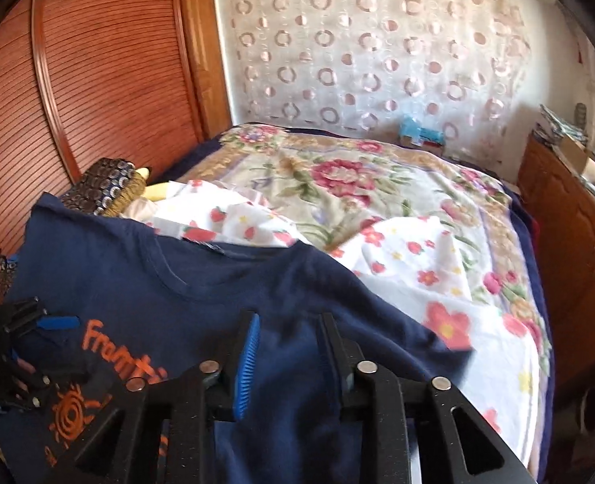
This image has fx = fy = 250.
Quick one: the bed at pixel column 410, row 177 nearer the lens than the spot at pixel column 278, row 384? (Y/N)
N.
Say which is more distant from the camera: the spot at pixel column 361, row 96 or the spot at pixel column 441, row 176.
spot at pixel column 361, row 96
Could you tell me how far apart the bed at pixel column 410, row 177 and the spot at pixel column 441, row 176 really are in cm? Leave out the unit.
16.5
Give the depth of the spot at pixel column 207, row 254 relative to the camera. I need it in cm. Leave out the unit.
28.8
I'm trying to tell which is farther from the camera, the spot at pixel column 407, row 118 or the spot at pixel column 157, row 173.
spot at pixel column 407, row 118
How far off is the spot at pixel column 207, row 254 from the spot at pixel column 361, row 96 in cm? Leave out the unit.
183.3
How far is the spot at pixel column 407, row 118 located from the spot at pixel column 278, row 384 in cm? Leave out the unit.
192.8
